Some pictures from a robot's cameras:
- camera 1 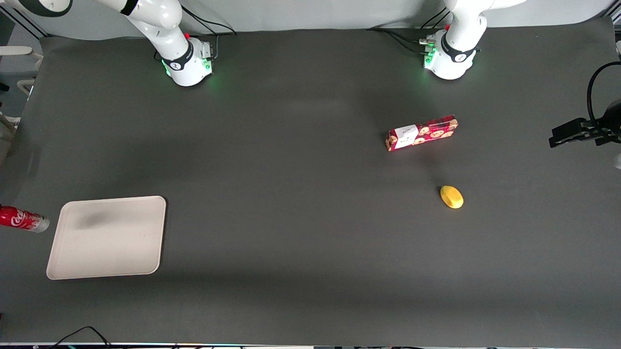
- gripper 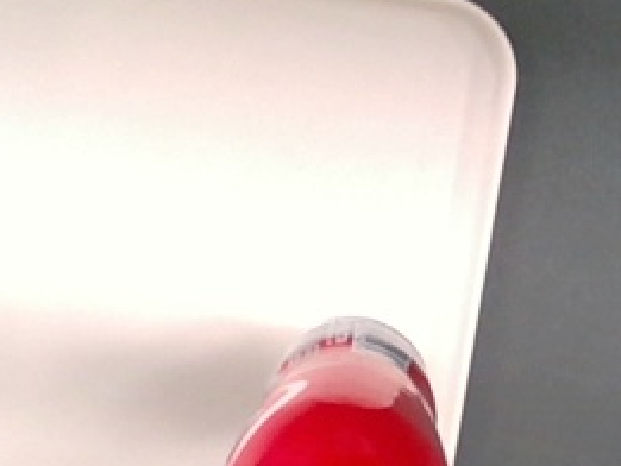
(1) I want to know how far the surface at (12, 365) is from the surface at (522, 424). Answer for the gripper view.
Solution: About 23.1 cm, straight-line.
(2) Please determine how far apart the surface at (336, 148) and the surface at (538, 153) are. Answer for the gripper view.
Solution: It's about 8.9 cm.
